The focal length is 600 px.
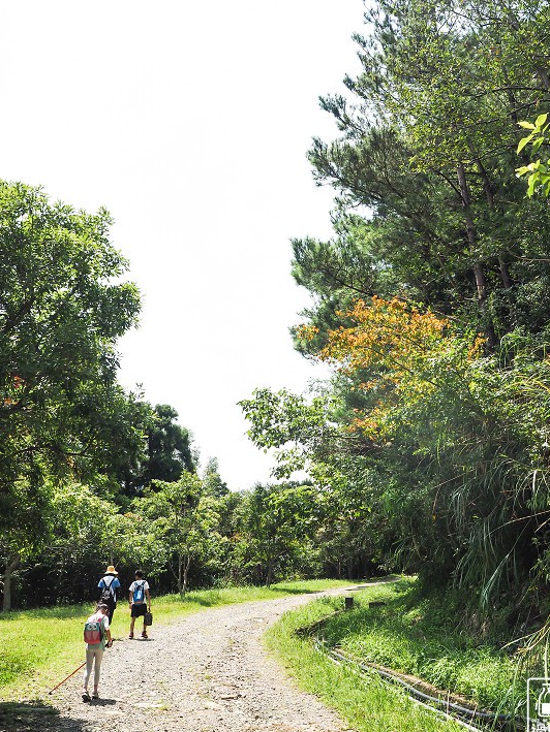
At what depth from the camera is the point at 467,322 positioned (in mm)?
12360

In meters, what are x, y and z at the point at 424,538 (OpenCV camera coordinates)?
(2.56, 2.96, 10.25)

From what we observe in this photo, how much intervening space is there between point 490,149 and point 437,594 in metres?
8.67

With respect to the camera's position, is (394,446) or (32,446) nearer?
(32,446)

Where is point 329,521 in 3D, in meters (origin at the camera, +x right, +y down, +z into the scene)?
(1.28, 3.69, 14.12)

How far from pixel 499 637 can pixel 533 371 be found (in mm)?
3379

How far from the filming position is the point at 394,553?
12.4 metres

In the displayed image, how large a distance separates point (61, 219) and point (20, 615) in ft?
47.3

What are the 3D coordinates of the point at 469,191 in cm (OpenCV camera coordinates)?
(489, -439, 1487)

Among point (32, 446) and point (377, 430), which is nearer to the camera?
point (32, 446)

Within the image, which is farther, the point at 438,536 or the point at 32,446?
the point at 438,536

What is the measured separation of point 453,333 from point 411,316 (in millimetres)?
1296

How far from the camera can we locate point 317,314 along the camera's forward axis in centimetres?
1633

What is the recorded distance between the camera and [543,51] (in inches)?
406

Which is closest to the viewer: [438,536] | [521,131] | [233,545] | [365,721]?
[365,721]

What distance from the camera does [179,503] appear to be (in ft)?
77.6

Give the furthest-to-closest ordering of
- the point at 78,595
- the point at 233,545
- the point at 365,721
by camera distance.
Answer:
the point at 233,545, the point at 78,595, the point at 365,721

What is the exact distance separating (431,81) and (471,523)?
8363 mm

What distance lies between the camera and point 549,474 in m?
6.87

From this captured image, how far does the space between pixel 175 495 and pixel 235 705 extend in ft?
55.6

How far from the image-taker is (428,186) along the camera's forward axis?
14069 mm

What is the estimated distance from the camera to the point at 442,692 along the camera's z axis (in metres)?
6.51

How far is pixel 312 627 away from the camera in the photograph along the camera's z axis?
1312 cm
